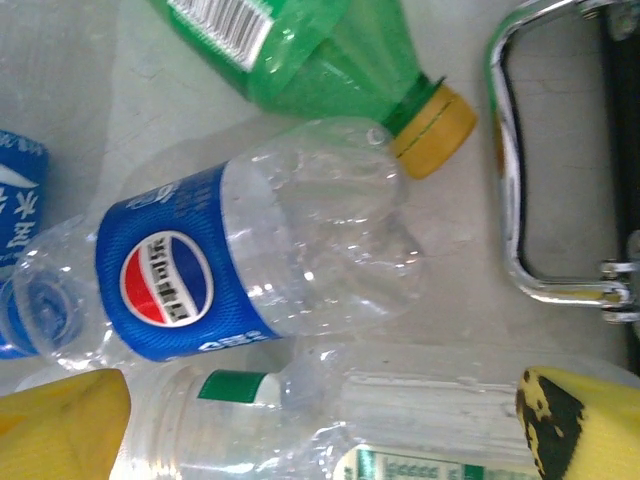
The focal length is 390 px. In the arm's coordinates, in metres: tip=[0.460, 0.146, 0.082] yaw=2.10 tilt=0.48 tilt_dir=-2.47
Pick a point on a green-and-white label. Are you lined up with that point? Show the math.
Green-and-white label: pixel (367, 462)
Spot straight below the gripper: (332, 332)
Offset right in the image ≈ 0.012 m
Offset up in the image ≈ -0.039 m
Image right, in the arm's axes = (cos(yaw), sin(yaw)) = (cos(2.10), sin(2.10)) = (-0.505, 0.863)
Image up, in the arm's axes = (-sin(yaw), cos(yaw)) = (-0.863, -0.505)
Move = offset right · image right + offset up · image up = 0.012 · (-0.505, 0.863) + (-0.039) · (-0.863, -0.505) = (0.028, 0.030) m
Target = tip + move = (0.460, 0.146) + (0.028, 0.030) = (0.488, 0.176) m
Length of the move = √(0.028² + 0.030²) = 0.041 m
Lined up (within 0.02 m)? 0.041 ≥ 0.02, so no
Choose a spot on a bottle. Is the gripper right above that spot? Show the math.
Bottle: pixel (281, 242)
Spot straight below the gripper: (332, 332)
Offset right in the image ≈ -0.010 m
Offset up in the image ≈ 0.035 m
Image right, in the arm's axes = (cos(yaw), sin(yaw)) = (cos(2.10), sin(2.10)) = (-0.505, 0.863)
Image up, in the arm's axes = (-sin(yaw), cos(yaw)) = (-0.863, -0.505)
Move = offset right · image right + offset up · image up = -0.010 · (-0.505, 0.863) + 0.035 · (-0.863, -0.505) = (-0.025, -0.026) m
Target = tip + move = (0.460, 0.146) + (-0.025, -0.026) = (0.435, 0.120) m
Length of the move = √((-0.025)² + (-0.026)²) = 0.036 m
Lined up (within 0.02 m)? 0.036 ≥ 0.02, so no
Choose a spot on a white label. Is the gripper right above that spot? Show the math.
White label: pixel (236, 25)
Spot straight below the gripper: (332, 332)
Offset right in the image ≈ -0.023 m
Offset up in the image ≈ 0.095 m
Image right, in the arm's axes = (cos(yaw), sin(yaw)) = (cos(2.10), sin(2.10)) = (-0.505, 0.863)
Image up, in the arm's axes = (-sin(yaw), cos(yaw)) = (-0.863, -0.505)
Move = offset right · image right + offset up · image up = -0.023 · (-0.505, 0.863) + 0.095 · (-0.863, -0.505) = (-0.070, -0.068) m
Target = tip + move = (0.460, 0.146) + (-0.070, -0.068) = (0.390, 0.078) m
Length of the move = √((-0.070)² + (-0.068)²) = 0.098 m
Lined up (within 0.02 m)? 0.098 ≥ 0.02, so no
